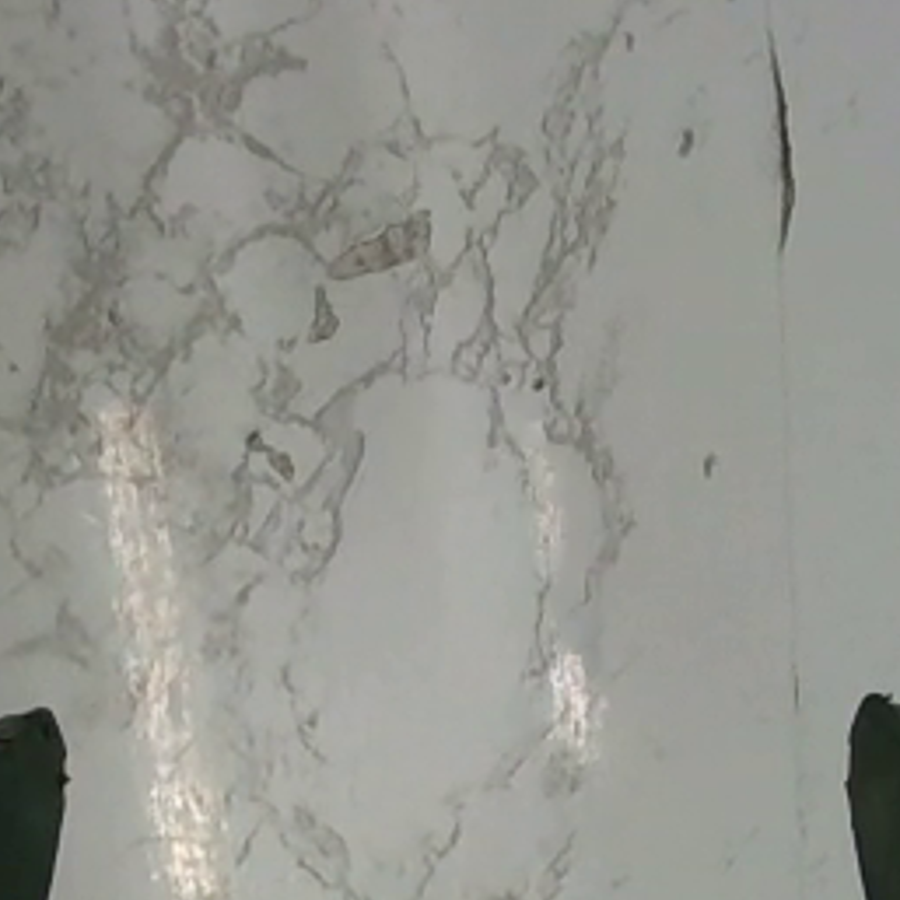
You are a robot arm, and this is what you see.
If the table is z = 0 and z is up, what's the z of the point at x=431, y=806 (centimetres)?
It's 0.0 cm up.

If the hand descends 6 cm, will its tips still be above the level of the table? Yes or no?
Yes

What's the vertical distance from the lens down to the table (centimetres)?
It's 26.2 cm up.

